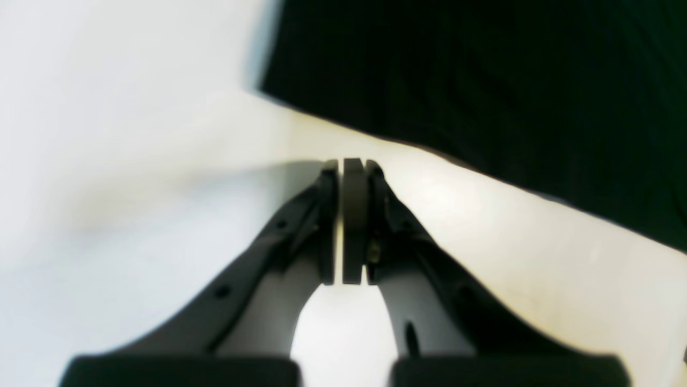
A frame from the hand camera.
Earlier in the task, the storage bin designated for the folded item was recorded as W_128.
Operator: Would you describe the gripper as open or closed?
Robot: The gripper appears closed or very nearly so, with only a narrow gap between its fingertips.
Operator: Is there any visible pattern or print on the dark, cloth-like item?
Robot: No, the dark item appears plain, with no pattern or print visible.
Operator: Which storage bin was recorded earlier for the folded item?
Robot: The storage bin recorded earlier was W_128.
Operator: Guess how far the spot at pixel (680, 288) is from the lens. Answer in centimeters. Number only.
Robot: 21.7
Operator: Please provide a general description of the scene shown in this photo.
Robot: A black two-fingered gripper extends from the bottom of the view over a pale, mostly bare surface. A very dark item that looks like cloth, with a greenish tint in places, occupies the upper right part of the scene.
